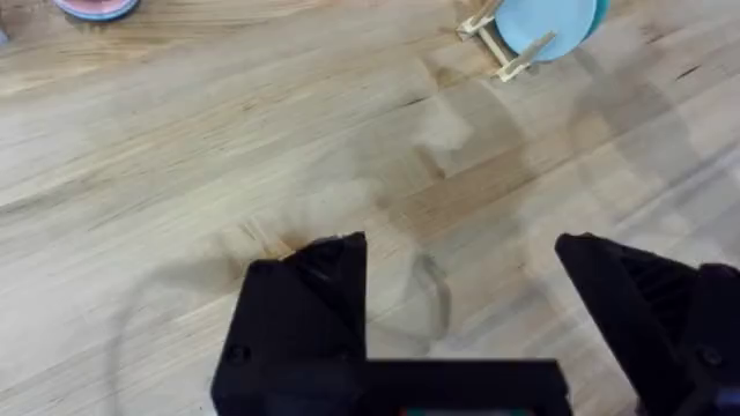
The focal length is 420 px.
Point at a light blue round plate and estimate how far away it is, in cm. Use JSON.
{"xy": [527, 17], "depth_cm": 46.0}
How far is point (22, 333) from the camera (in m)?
0.331
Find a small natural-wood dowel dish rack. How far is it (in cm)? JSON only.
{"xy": [476, 24], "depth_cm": 48.0}
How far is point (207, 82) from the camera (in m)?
0.407
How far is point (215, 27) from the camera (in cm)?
42.0
